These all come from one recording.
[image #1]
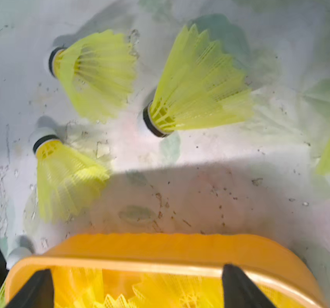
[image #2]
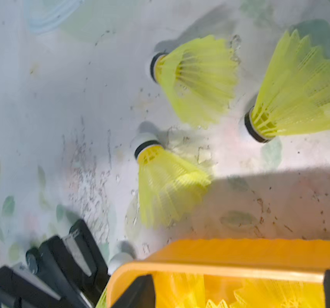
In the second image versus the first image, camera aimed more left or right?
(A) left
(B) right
(A)
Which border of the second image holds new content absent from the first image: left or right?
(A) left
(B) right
(A)
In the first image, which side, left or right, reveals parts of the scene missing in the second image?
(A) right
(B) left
(A)
